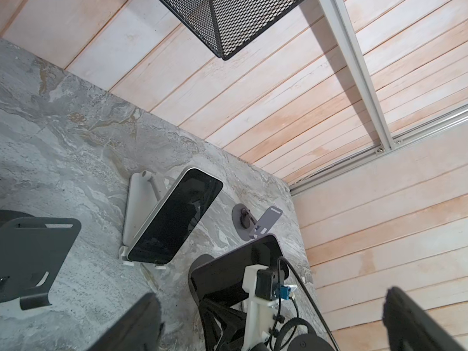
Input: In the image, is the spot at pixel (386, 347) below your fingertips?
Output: Yes
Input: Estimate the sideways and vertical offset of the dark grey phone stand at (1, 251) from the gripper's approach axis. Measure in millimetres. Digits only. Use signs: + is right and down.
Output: -213, 69
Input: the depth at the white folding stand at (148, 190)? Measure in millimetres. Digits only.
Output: 420
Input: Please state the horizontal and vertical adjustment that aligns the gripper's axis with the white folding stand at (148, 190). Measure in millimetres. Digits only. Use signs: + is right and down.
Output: -193, 147
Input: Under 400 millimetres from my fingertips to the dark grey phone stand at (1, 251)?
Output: Yes
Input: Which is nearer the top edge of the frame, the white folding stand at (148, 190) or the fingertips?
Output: The white folding stand at (148, 190)
